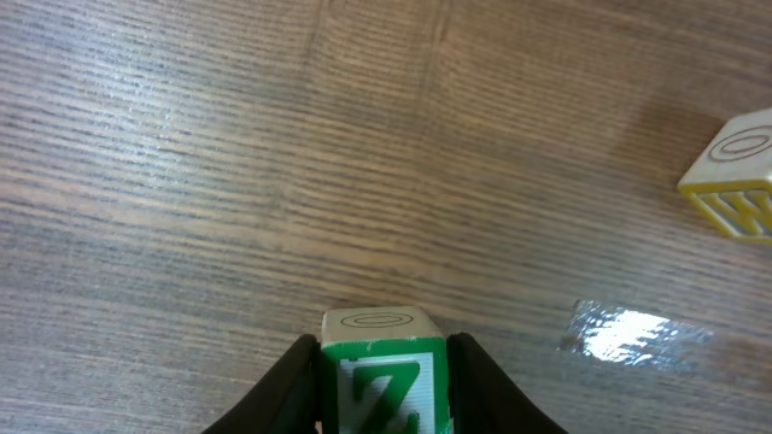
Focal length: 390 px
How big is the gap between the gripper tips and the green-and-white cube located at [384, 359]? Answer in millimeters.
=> My estimate: 13 mm.
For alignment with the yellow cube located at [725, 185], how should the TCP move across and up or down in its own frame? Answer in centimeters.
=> Shift 10.2 cm to the right and 3.0 cm up.
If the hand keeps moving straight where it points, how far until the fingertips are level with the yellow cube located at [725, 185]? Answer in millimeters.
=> Approx. 38 mm.
